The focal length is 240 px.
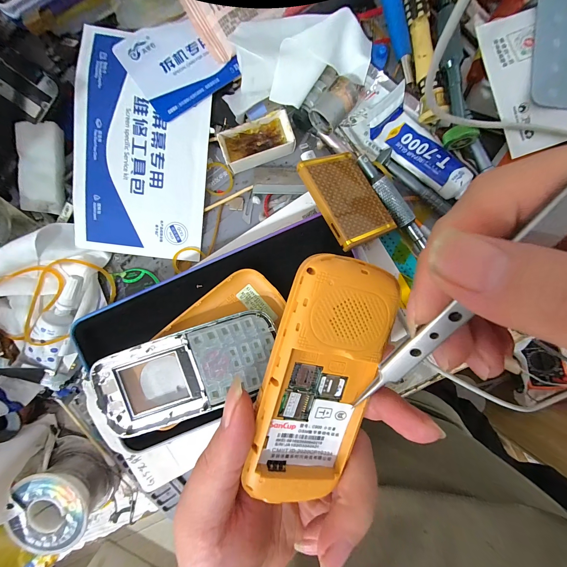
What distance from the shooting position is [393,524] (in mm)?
210

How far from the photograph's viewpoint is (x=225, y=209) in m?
0.17

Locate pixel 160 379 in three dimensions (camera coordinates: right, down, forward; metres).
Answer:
(-0.082, 0.064, 0.161)

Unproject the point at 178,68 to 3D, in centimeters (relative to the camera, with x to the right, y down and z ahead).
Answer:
(-6.8, -14.0, 15.7)

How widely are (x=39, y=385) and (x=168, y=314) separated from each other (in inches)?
4.12

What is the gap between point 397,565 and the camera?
19.0 centimetres

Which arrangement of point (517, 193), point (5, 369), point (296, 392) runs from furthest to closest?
point (5, 369) → point (296, 392) → point (517, 193)

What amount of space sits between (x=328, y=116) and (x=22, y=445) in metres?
0.29

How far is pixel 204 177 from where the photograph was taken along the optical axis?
0.553ft

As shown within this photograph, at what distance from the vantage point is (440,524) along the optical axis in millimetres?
199

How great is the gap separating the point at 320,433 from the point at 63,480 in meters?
0.17

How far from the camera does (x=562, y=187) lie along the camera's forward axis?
62mm

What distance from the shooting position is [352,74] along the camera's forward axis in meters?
0.16

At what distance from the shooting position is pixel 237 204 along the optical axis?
175 millimetres

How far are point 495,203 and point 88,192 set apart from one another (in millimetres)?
213

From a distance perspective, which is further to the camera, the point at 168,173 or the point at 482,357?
the point at 168,173

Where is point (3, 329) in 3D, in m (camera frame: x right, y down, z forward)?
(-0.202, 0.033, 0.175)

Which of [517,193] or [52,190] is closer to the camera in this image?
[517,193]

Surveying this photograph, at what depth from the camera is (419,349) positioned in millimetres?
93

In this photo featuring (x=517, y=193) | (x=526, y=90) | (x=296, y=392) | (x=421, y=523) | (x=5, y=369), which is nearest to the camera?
(x=517, y=193)

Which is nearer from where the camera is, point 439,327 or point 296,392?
point 439,327

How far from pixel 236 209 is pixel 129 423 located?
0.516ft

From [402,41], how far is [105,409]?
301mm
